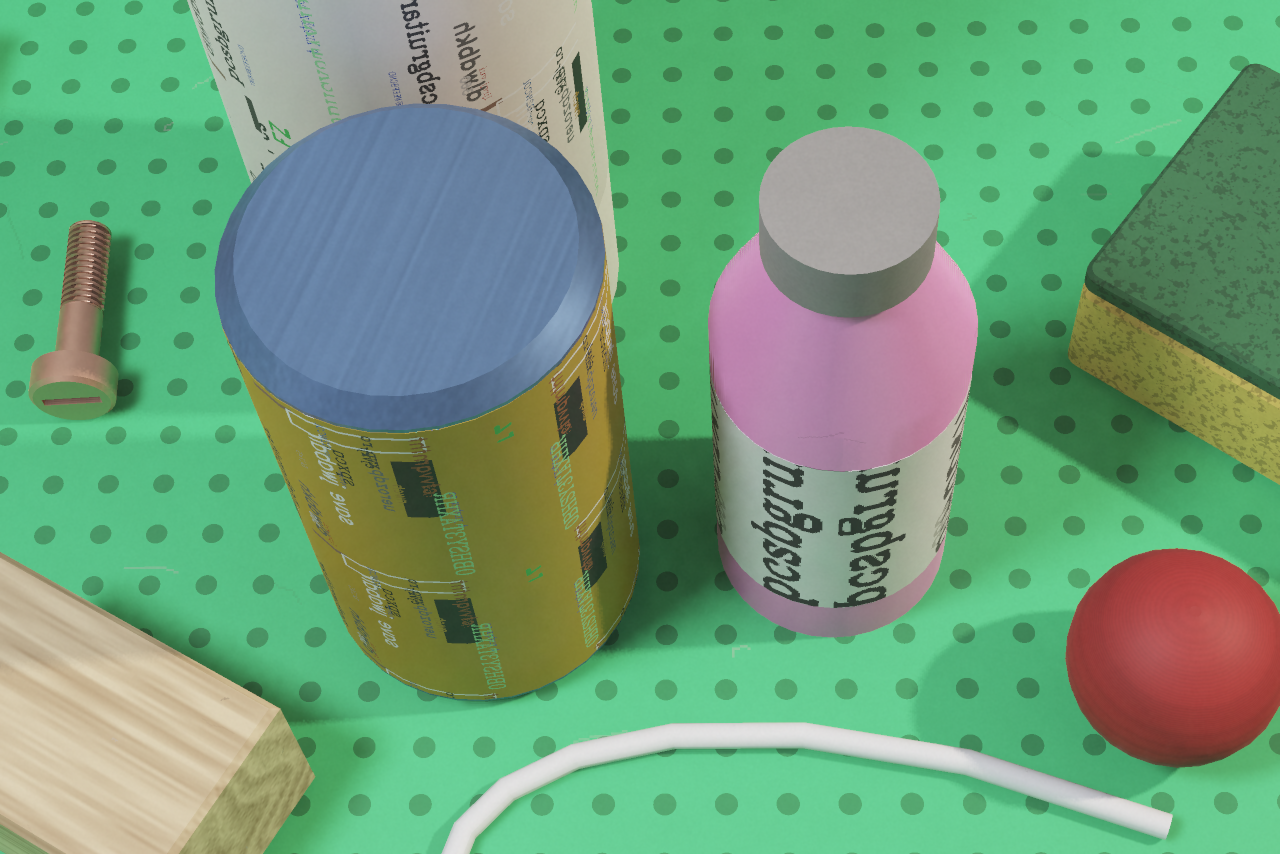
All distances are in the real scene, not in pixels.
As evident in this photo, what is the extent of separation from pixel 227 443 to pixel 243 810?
0.099m

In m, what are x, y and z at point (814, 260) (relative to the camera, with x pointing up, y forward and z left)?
(0.027, 0.354, -0.028)

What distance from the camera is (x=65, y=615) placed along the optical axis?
16.64 inches

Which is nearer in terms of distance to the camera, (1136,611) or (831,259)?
(831,259)

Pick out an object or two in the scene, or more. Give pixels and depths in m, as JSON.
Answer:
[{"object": "can", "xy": [441, 391], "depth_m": 0.347}, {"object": "bolt", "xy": [79, 332], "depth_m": 0.485}]

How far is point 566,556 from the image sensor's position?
1.335 feet

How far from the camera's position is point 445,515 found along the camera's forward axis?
14.77 inches

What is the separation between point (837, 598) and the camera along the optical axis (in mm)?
438

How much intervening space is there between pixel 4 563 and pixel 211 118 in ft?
0.481

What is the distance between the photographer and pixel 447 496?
36.9 centimetres

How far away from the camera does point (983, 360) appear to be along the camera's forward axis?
48.6cm

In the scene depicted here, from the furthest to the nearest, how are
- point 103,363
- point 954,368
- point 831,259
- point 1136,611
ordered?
point 103,363, point 1136,611, point 954,368, point 831,259

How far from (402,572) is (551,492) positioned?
0.111 feet

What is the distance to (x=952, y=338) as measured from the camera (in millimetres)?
380

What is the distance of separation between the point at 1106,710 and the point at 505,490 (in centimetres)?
12.8

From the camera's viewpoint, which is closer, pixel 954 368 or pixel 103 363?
pixel 954 368

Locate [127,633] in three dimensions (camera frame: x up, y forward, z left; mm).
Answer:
(-40, 420, 99)

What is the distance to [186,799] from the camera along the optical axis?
1.321 feet
